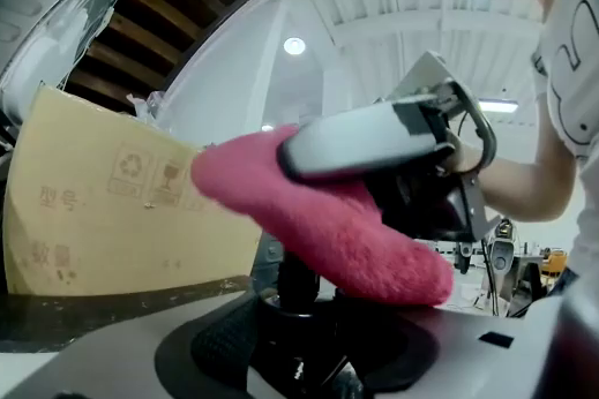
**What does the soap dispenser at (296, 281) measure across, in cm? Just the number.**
1.7

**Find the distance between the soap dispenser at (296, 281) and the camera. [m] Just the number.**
0.068

